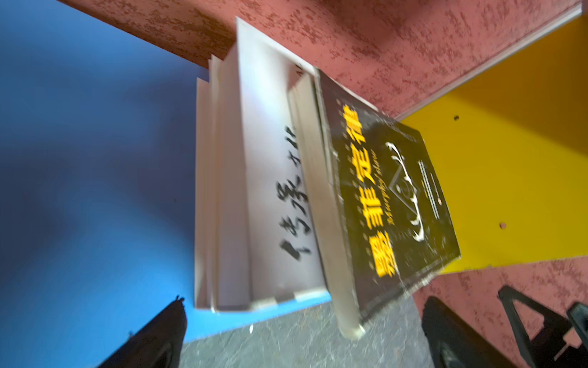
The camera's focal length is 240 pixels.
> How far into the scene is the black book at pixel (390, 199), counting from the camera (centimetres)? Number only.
18.3
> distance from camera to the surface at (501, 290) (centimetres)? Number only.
28.4
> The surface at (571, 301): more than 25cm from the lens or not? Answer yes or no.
yes
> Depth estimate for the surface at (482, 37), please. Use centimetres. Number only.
41.2
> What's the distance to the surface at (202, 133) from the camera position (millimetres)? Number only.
193
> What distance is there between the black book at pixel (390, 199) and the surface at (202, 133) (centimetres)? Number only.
15.5
